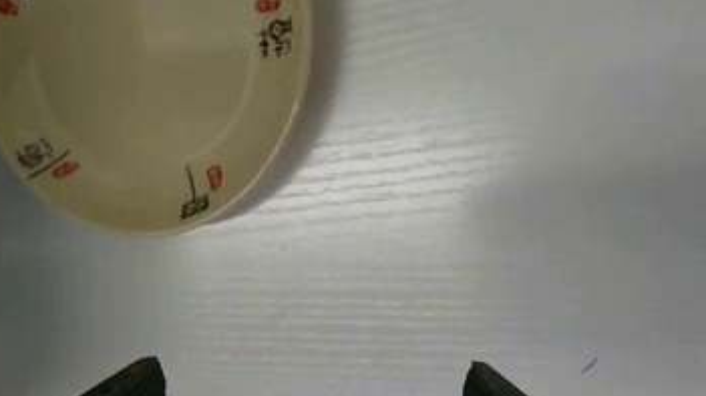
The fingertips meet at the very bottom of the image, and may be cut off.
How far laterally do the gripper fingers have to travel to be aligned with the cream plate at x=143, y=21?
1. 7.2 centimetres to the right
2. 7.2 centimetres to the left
2
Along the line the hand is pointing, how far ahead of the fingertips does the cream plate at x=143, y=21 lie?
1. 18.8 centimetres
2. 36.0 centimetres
1
